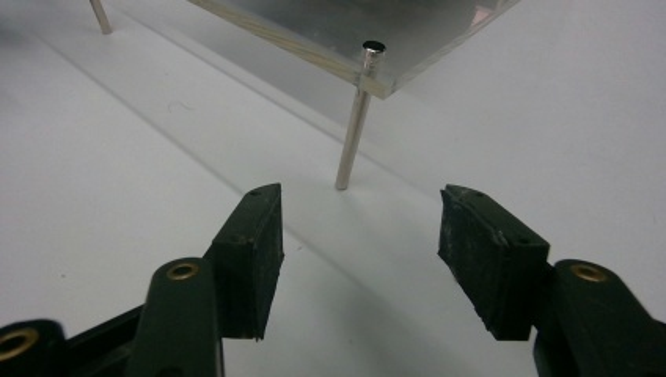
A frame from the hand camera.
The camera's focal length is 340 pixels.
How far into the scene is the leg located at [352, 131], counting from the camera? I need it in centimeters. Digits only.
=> 13.9
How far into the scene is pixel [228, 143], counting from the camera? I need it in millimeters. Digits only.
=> 182
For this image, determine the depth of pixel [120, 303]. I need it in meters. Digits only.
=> 0.134
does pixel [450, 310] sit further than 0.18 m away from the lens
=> No.
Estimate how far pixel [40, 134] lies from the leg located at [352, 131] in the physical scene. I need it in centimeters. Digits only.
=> 17.6
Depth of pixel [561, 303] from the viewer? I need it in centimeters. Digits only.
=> 6.1
